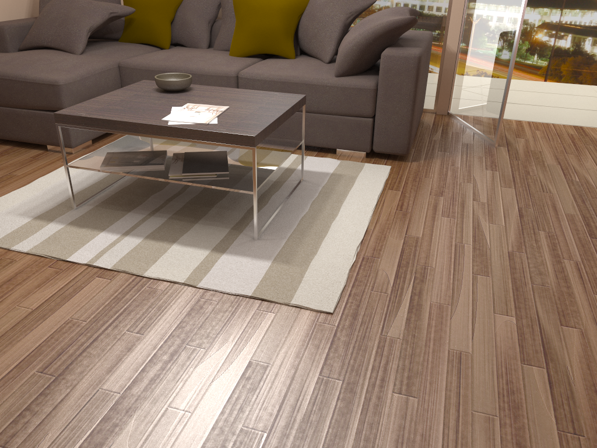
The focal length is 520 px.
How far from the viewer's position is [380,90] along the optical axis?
3.51 meters

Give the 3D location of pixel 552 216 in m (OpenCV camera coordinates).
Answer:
(1.47, -0.05, 2.98)

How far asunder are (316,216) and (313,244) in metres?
0.32

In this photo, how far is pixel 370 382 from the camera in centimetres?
179

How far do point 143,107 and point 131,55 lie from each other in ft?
5.53

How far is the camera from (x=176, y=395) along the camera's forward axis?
1.72 meters

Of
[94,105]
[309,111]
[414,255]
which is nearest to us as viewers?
[414,255]

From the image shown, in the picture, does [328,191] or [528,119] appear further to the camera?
[528,119]

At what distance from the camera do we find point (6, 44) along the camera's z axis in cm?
423

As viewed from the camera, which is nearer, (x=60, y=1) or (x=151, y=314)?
(x=151, y=314)

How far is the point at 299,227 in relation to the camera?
9.09ft

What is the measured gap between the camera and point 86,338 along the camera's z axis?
1962mm

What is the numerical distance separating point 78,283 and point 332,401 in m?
1.26

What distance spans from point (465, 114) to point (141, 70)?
8.97 ft

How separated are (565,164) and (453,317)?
2243 mm

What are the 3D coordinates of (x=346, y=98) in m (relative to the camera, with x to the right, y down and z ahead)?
(0.33, -0.87, 3.59)

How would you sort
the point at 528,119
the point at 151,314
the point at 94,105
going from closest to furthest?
the point at 151,314, the point at 94,105, the point at 528,119

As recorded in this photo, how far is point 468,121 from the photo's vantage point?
449 cm

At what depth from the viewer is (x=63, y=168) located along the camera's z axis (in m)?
3.46

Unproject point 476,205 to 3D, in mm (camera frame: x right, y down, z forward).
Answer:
(1066, -113, 3095)

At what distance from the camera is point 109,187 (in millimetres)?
3193

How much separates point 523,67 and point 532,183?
221 inches

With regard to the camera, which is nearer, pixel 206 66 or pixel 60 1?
pixel 206 66
